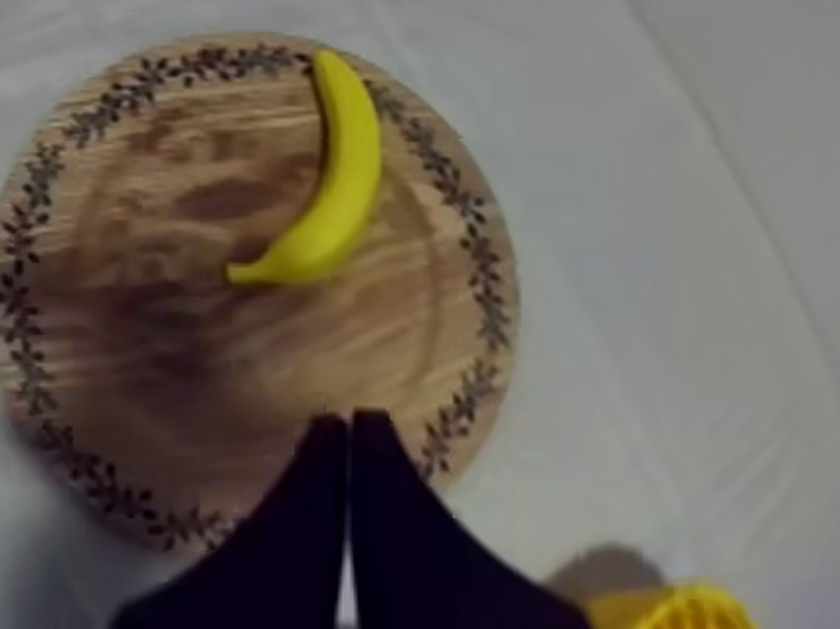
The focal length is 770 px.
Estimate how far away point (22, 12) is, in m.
0.420
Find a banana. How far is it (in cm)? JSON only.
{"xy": [309, 250], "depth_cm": 40.8}
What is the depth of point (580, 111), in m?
0.522
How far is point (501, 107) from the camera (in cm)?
50.2
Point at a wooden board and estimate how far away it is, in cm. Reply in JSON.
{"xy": [167, 368], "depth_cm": 39.8}
